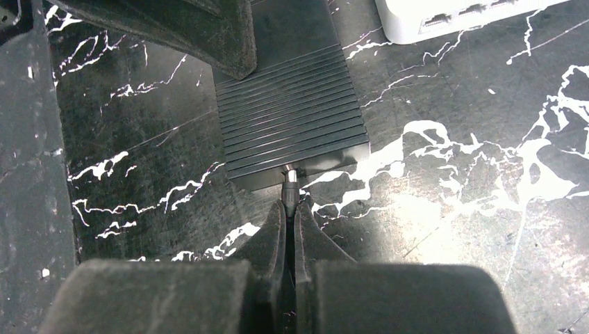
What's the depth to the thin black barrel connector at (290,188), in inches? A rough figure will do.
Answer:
5 inches.
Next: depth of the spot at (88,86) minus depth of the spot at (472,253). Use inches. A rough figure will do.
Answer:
3 inches.
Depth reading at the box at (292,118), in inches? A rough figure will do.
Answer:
5 inches.
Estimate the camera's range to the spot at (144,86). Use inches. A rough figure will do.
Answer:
8 inches.
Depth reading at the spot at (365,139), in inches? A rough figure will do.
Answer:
5 inches.
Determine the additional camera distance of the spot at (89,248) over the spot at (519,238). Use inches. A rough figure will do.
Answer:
2 inches.
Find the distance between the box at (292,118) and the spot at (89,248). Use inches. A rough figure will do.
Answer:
6 inches.
